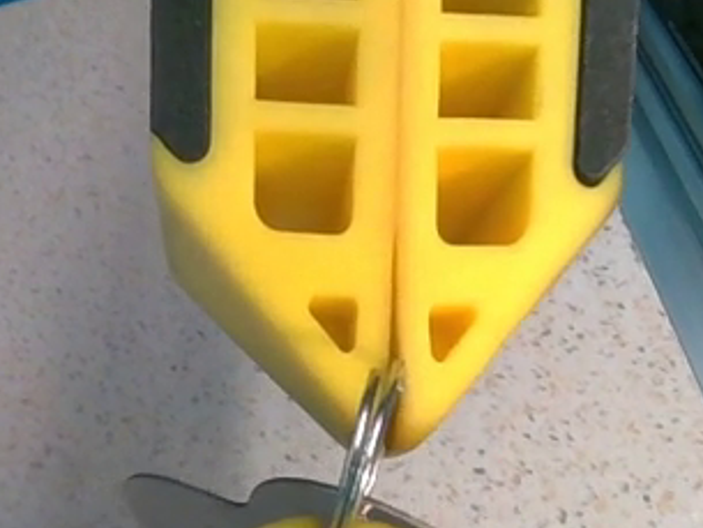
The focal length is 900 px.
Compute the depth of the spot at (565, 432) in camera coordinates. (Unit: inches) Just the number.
12.2
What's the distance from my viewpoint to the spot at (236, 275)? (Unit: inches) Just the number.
3.6
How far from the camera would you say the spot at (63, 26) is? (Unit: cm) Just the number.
58.4
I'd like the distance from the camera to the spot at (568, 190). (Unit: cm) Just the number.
9.5
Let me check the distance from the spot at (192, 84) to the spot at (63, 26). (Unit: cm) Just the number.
54.3
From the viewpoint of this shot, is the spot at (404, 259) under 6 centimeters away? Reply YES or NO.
NO.
